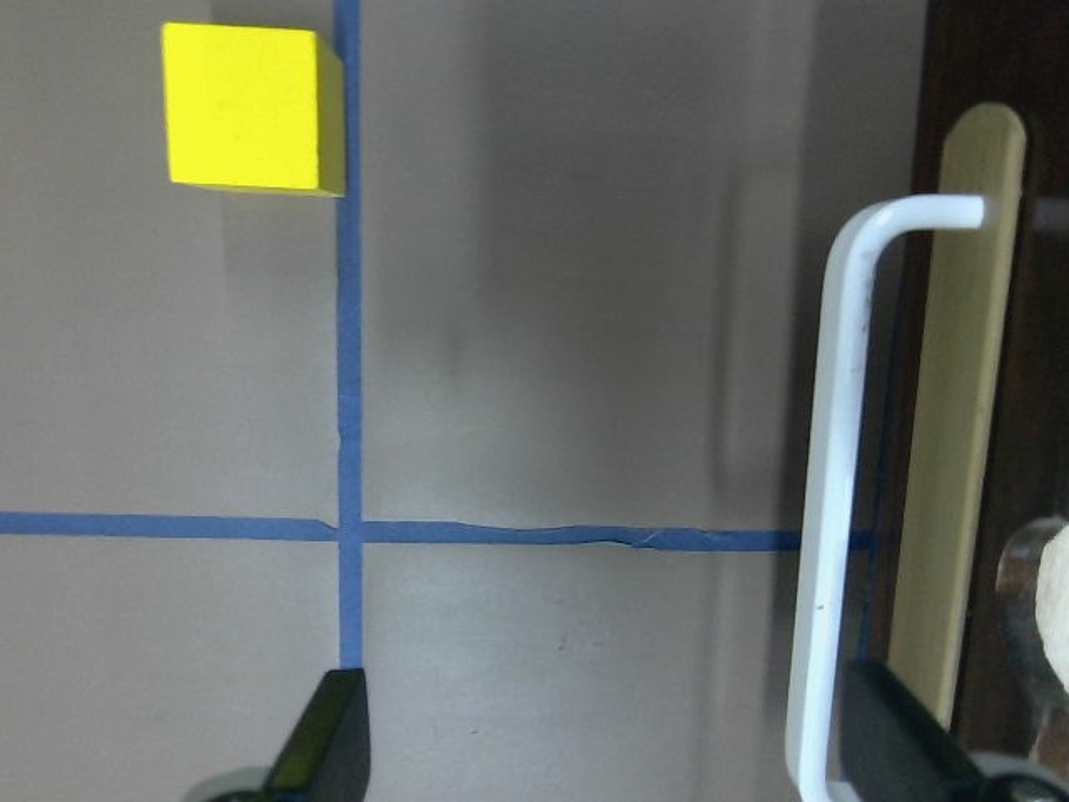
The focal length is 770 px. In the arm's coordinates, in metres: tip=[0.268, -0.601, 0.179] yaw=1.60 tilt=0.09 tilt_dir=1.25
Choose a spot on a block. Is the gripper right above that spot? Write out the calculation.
Block: at (254, 99)
Going straight down, the gripper lands at: (535, 475)
Gap right in the picture ≈ -0.095 m
Gap up in the picture ≈ 0.146 m
Picture right, in the arm's axes = (cos(yaw), sin(yaw)) = (cos(1.60), sin(1.60)) = (-0.029, 1.000)
Picture up, in the arm's axes = (-sin(yaw), cos(yaw)) = (-1.000, -0.029)
Move = gap right × picture right + gap up × picture up = -0.095 × (-0.029, 1.000) + 0.146 × (-1.000, -0.029) = (-0.143, -0.099) m
Target = tip + move = (0.268, -0.601) + (-0.143, -0.099) = (0.125, -0.700) m
Distance to move = √((-0.143)² + (-0.099)²) = 0.174 m
Lined up (within 0.02 m)? 0.174 ≥ 0.02, so no
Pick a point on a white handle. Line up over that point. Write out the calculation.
White handle: at (874, 226)
Going straight down, the gripper lands at: (535, 475)
Gap right in the picture ≈ 0.068 m
Gap up in the picture ≈ 0.093 m
Picture right, in the arm's axes = (cos(yaw), sin(yaw)) = (cos(1.60), sin(1.60)) = (-0.029, 1.000)
Picture up, in the arm's axes = (-sin(yaw), cos(yaw)) = (-1.000, -0.029)
Move = gap right × picture right + gap up × picture up = 0.068 × (-0.029, 1.000) + 0.093 × (-1.000, -0.029) = (-0.095, 0.065) m
Target = tip + move = (0.268, -0.601) + (-0.095, 0.065) = (0.173, -0.536) m
Distance to move = √((-0.095)² + 0.065²) = 0.115 m
Lined up before moving (within 0.02 m)? 0.115 ≥ 0.02, so no
